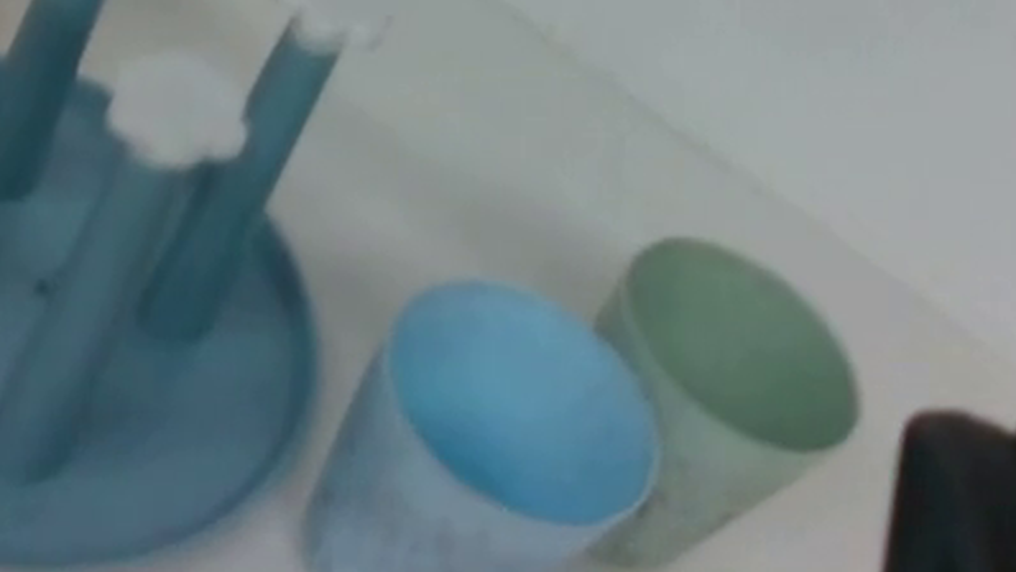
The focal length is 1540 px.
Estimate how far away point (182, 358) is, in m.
0.465
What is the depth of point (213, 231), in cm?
44.3
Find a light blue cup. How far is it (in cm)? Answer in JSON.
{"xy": [496, 440], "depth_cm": 42.8}
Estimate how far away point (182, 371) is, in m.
0.461
